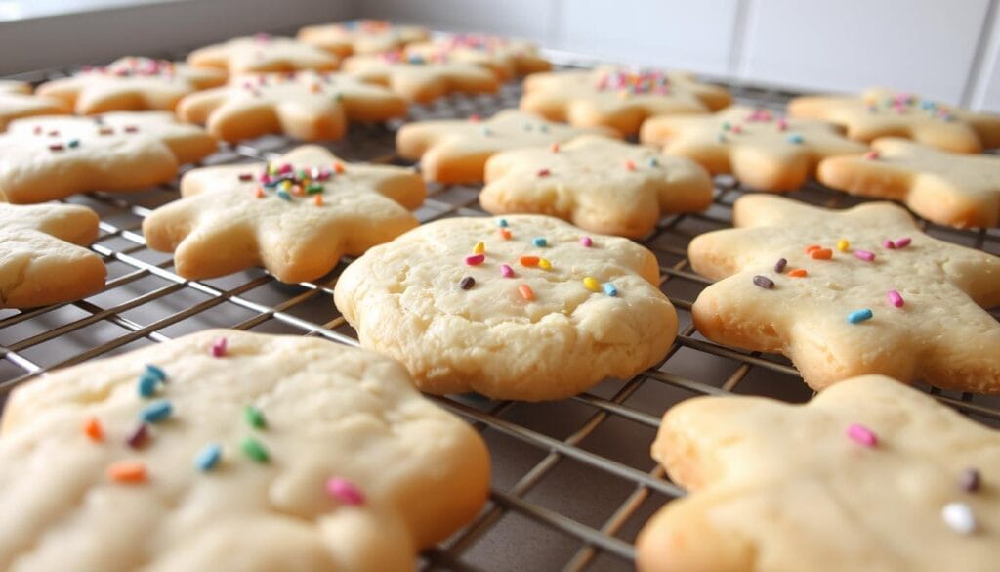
physical length of the pale cookie dough at (x=508, y=308) = 7.0 cm.
the pale cookie dough at (x=508, y=308) z distance from camera = 25.6 cm.
